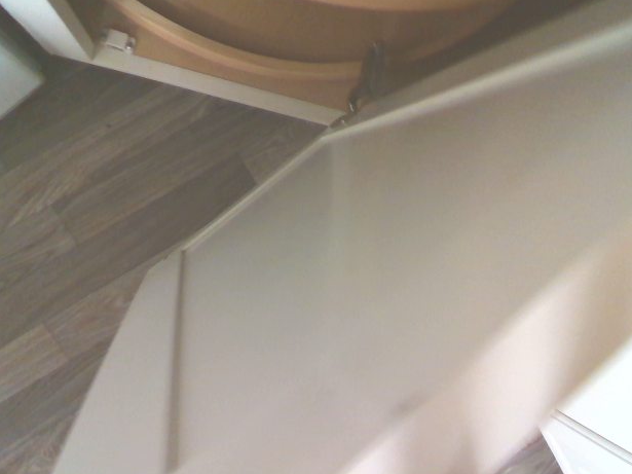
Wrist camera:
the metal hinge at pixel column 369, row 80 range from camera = 69.9 centimeters.
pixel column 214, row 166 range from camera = 85.9 centimeters.
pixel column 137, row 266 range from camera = 85.2 centimeters.
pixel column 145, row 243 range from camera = 85.1 centimeters.
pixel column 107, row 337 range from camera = 85.3 centimeters.
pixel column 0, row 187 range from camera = 81.0 centimeters.
